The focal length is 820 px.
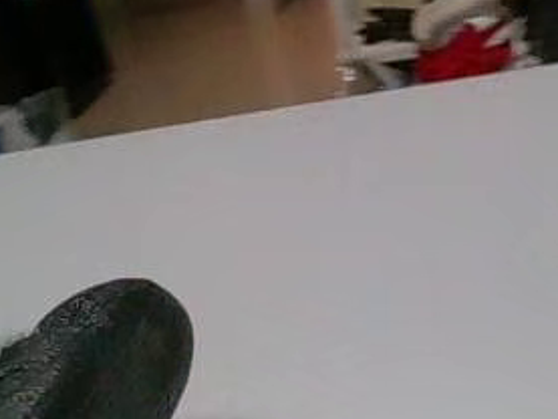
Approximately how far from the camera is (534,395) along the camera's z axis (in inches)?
13.07

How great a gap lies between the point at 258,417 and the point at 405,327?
8.7 cm

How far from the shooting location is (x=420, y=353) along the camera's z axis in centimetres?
37.7

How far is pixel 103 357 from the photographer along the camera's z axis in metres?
0.079

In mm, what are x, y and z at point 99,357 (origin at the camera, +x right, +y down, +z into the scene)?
(-17, 14, 78)

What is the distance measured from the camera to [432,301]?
41.2cm

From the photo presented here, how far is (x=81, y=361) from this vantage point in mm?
76

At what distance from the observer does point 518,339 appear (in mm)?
368

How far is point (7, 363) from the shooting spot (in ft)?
0.256

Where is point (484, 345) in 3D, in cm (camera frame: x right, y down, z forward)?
(9.5, 6.3, 37.0)

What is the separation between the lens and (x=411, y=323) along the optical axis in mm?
400

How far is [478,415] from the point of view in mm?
329

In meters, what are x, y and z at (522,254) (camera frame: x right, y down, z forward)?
(0.131, 0.024, 0.430)
